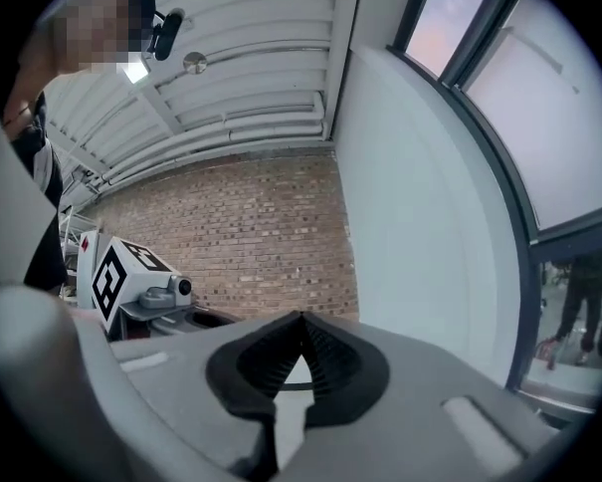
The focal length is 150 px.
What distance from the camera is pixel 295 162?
1.587 metres

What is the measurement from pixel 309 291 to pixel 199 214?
1.406 m

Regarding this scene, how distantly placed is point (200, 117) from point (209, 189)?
3.206 feet

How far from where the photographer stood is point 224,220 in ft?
4.697

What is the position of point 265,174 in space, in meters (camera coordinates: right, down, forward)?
(-0.399, -0.732, 1.546)

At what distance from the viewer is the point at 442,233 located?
1.361ft

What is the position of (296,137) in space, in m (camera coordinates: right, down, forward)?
(-0.059, -1.143, 1.456)

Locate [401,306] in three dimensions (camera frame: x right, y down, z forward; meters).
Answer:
(0.536, 0.354, 0.678)

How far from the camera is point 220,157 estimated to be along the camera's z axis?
1603mm

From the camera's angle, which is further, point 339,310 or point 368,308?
point 339,310

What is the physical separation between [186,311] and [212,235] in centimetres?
149.1

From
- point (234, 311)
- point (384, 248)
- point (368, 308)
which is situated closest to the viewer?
point (384, 248)

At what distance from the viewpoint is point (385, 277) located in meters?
0.840

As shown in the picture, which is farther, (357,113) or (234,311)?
(234,311)

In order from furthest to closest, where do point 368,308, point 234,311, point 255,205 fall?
1. point 255,205
2. point 234,311
3. point 368,308

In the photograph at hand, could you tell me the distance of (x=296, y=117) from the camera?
3.877 feet

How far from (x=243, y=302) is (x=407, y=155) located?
1.571 meters

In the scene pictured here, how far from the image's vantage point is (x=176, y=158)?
143.7 centimetres

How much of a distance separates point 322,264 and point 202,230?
50.28 inches

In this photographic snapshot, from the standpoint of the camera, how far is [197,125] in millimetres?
1406

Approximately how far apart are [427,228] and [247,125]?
66.11 inches

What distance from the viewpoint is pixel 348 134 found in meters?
1.158

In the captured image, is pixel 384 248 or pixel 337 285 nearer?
pixel 384 248
